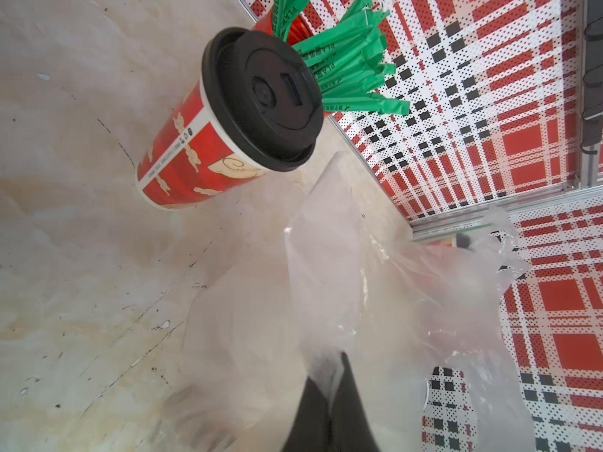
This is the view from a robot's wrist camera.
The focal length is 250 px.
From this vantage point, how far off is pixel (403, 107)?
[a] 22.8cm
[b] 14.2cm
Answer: a
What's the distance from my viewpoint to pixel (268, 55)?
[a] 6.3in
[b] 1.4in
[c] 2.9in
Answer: a
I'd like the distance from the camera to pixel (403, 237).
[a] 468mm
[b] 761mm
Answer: b
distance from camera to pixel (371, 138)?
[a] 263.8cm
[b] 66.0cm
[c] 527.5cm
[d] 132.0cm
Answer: b
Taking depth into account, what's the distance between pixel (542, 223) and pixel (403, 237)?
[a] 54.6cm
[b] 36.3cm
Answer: b
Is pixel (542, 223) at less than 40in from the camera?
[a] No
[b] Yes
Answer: b
